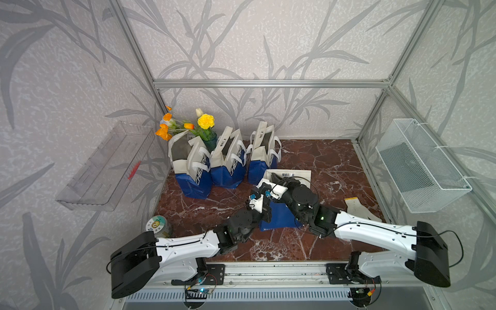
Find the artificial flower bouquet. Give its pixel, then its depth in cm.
(169, 126), 92.8 cm
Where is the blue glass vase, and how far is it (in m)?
(210, 137), 0.996 m
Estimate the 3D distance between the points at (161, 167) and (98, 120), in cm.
46.2
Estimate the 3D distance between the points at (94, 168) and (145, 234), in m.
0.376
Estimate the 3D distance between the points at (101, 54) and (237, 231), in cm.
78.1
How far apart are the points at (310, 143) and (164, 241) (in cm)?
96.0
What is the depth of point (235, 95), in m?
1.041
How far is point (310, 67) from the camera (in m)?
0.926
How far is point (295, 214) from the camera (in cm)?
58.1
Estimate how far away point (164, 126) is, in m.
0.752
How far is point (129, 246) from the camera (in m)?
0.455
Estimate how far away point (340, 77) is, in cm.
96.8
